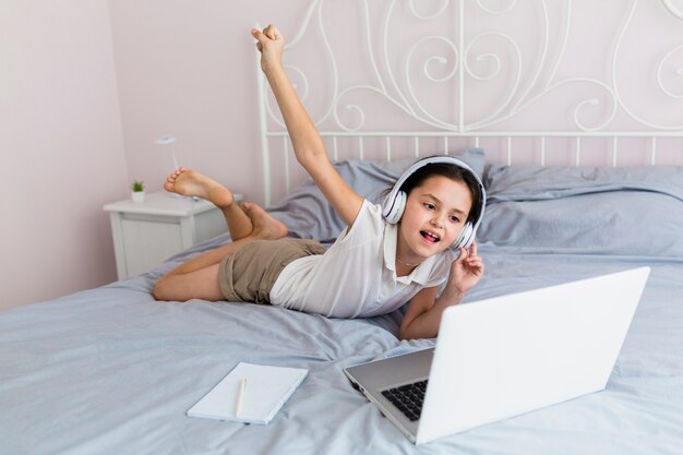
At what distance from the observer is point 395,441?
2.87 ft

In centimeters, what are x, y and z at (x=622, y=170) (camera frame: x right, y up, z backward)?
(94, 19, -203)

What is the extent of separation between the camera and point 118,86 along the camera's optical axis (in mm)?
3035

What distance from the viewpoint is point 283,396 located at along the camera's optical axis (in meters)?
1.01

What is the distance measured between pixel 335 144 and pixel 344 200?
1357 mm

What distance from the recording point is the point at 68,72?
108 inches

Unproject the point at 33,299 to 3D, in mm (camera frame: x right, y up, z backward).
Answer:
(-1339, -313, -2631)

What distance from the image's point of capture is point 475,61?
2.31 meters

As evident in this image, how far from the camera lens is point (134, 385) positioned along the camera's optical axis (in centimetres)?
109

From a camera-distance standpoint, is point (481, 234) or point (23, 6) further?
point (23, 6)

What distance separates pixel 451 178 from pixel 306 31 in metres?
1.50

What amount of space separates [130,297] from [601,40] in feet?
5.84

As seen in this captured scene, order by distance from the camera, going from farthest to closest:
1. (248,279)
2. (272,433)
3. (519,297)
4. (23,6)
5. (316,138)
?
(23,6) > (248,279) > (316,138) > (272,433) > (519,297)

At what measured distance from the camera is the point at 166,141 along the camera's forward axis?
258cm

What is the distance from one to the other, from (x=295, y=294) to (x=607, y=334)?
808 millimetres

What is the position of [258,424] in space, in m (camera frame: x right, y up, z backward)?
(-0.13, -0.31, -0.94)

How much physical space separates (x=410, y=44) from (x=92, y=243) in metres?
1.76

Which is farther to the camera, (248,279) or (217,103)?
(217,103)

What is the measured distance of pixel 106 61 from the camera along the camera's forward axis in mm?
2965

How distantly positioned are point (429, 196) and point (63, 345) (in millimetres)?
841

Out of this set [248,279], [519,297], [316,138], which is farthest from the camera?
[248,279]

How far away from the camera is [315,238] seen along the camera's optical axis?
6.84ft

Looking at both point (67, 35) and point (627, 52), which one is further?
point (67, 35)
